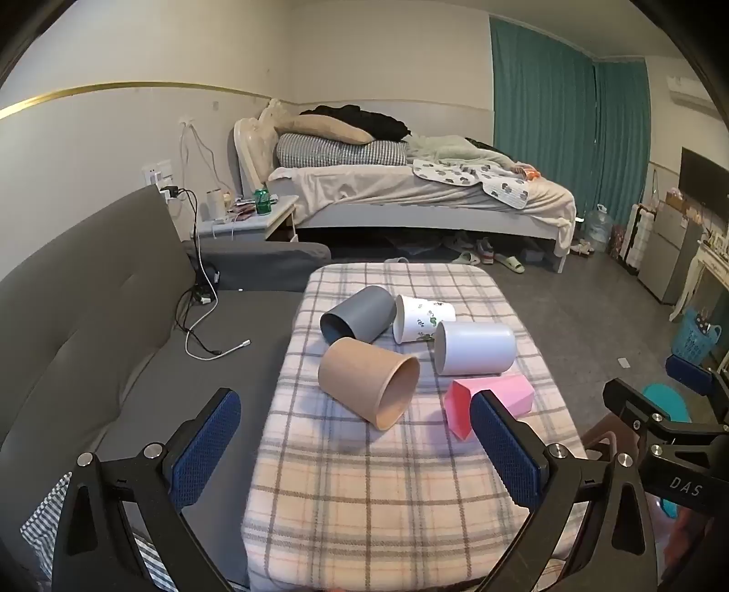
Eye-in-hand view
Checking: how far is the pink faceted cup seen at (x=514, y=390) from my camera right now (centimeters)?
26.6 cm

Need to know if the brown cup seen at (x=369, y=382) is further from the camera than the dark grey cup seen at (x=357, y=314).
No

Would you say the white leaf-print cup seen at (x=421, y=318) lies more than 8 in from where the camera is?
Yes

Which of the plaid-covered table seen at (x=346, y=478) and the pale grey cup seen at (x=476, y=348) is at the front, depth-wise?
The plaid-covered table

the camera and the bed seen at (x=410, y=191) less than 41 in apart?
No

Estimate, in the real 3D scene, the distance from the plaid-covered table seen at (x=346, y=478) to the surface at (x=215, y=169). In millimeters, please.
1467 mm

